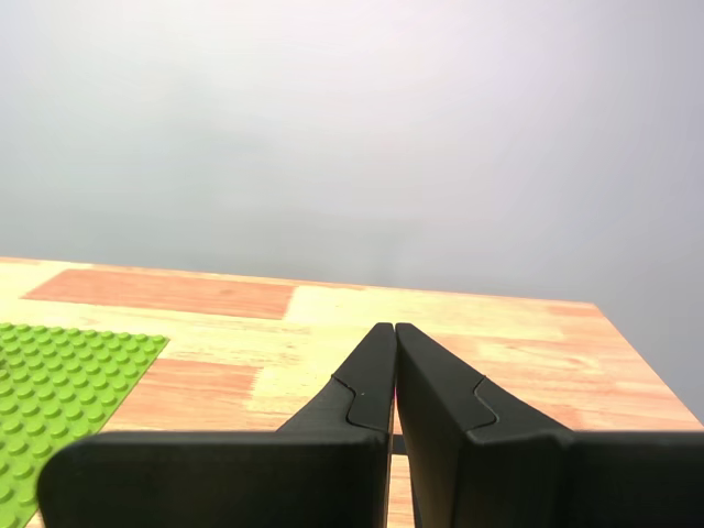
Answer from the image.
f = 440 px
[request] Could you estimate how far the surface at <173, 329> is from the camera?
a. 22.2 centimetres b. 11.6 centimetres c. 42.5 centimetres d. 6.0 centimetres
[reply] c.
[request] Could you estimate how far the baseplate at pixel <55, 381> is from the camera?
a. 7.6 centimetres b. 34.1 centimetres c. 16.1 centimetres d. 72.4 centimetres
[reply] b.
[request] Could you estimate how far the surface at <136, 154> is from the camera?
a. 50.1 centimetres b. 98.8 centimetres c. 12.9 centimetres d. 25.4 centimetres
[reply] b.
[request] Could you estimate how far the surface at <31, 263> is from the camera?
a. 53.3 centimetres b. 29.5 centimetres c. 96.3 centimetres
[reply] a.
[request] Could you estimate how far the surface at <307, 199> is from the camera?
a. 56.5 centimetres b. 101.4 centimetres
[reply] b.
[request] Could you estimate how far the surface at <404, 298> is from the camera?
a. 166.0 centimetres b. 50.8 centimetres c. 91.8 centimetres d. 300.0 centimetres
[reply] b.
